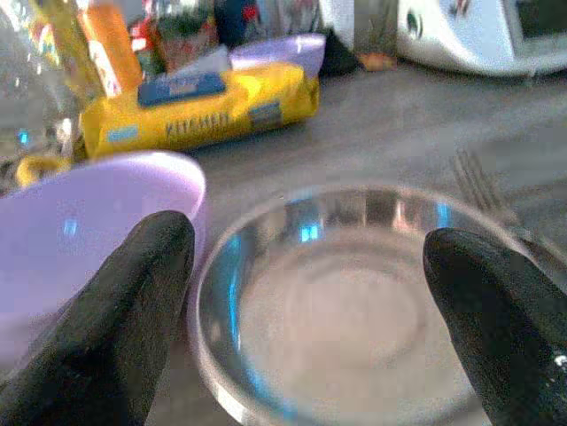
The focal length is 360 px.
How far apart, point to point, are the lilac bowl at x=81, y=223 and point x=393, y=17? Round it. About 51 cm.
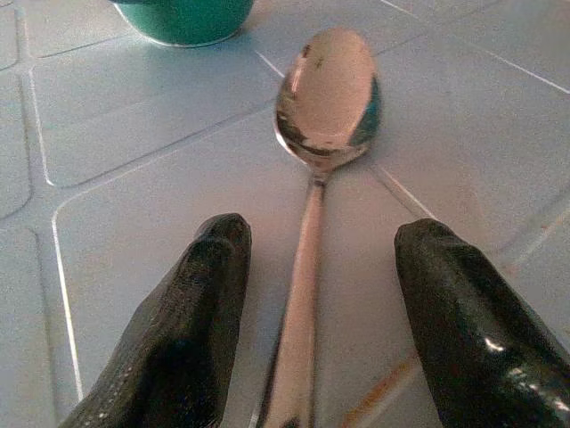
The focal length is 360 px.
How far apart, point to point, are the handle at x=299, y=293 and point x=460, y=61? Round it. About 15 cm.
